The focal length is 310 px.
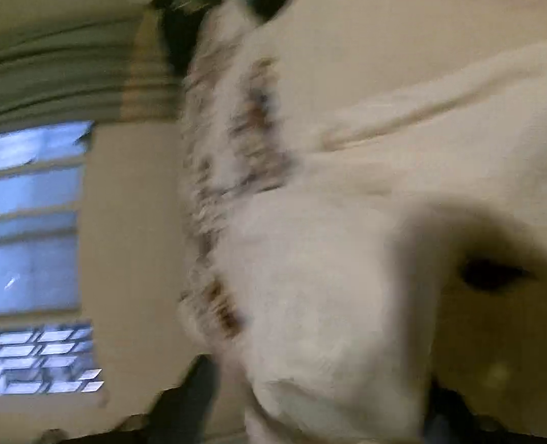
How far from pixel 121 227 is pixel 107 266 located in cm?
20.4

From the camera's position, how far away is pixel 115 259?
1394mm

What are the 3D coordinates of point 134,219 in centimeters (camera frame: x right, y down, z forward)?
(-66.9, -3.1, 142.0)

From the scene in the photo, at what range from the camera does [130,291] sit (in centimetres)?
139.4

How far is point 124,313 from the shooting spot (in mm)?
1381

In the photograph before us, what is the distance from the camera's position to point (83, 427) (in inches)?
50.33

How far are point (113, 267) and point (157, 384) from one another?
63.1cm

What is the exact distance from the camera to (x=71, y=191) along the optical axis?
4.577 feet

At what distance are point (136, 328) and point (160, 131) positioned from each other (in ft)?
3.19

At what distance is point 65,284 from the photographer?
1.38 meters

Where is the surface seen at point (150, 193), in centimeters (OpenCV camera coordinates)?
(-59.2, -15.3, 144.0)

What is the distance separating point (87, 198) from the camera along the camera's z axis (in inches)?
54.54

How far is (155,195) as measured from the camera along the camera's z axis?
144.3 centimetres

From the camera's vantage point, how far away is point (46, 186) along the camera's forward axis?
136.6 centimetres

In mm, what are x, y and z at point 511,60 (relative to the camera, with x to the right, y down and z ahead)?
(93, -73, 89)
